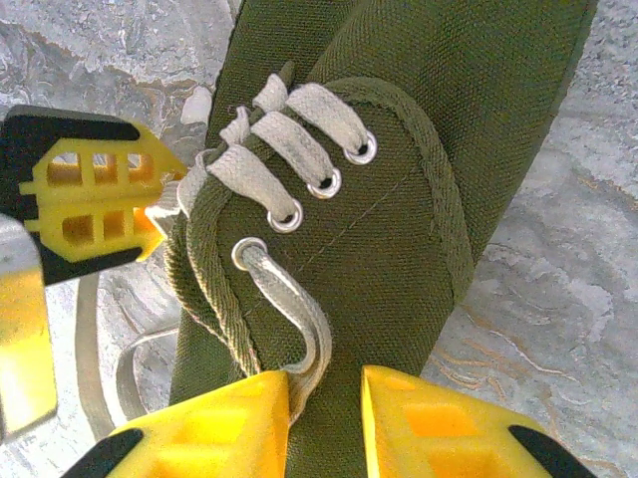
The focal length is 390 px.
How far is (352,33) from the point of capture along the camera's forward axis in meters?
0.095

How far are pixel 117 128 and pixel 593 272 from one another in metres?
0.155

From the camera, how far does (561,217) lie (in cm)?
11.8

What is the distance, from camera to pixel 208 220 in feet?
0.266

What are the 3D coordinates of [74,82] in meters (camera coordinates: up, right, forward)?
(0.085, -0.133, 0.209)

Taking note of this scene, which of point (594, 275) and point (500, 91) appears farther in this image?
point (594, 275)

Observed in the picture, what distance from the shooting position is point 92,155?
0.400 ft

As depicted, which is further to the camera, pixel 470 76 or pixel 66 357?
pixel 66 357

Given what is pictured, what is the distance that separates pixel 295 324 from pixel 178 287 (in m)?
0.035

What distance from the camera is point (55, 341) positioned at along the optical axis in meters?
0.225

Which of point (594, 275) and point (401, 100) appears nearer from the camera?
point (401, 100)

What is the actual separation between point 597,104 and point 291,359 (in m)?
0.113

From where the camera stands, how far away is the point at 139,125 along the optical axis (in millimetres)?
132

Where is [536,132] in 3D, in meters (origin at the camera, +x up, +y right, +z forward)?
(0.025, 0.051, 0.091)

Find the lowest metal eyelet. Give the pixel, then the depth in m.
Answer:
[244, 254], 0.085 m

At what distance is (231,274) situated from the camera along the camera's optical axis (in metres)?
0.087

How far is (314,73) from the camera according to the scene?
96 millimetres

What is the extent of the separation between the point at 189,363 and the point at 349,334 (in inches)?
2.61
